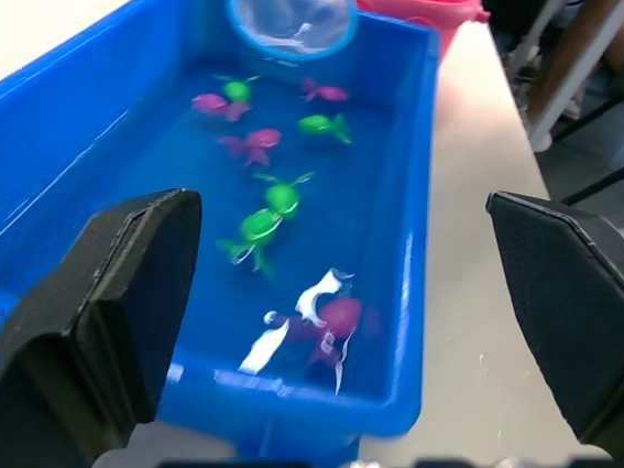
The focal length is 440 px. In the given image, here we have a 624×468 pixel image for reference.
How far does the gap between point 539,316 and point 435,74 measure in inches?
8.88

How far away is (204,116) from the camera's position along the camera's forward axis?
0.30 metres

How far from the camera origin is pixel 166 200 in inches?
3.14

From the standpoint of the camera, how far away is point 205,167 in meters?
0.27

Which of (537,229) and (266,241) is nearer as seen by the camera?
(537,229)

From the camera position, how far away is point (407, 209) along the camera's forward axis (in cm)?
19.2

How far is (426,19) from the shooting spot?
12.44 inches

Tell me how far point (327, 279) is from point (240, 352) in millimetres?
58

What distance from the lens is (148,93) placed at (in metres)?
0.29

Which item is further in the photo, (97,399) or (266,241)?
(266,241)

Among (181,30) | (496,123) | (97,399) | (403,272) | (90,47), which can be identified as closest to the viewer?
(97,399)

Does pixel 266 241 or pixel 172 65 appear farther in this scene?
pixel 172 65

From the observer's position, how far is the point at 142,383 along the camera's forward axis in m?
0.07

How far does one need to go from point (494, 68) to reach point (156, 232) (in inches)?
20.32

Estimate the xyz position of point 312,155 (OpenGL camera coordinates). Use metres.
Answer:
(0.000, 0.052, -0.286)

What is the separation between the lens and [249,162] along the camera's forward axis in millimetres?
273

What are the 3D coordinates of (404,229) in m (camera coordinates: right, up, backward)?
(0.040, 0.002, -0.186)

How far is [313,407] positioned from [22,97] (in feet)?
0.61

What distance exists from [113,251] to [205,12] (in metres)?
0.28

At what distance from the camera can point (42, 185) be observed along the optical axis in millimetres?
224

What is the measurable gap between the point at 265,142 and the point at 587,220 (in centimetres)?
23.1

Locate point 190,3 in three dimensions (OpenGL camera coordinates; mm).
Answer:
(-83, 158, -293)

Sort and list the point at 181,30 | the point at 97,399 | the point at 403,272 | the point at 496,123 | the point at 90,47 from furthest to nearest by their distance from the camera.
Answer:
the point at 496,123 → the point at 181,30 → the point at 90,47 → the point at 403,272 → the point at 97,399
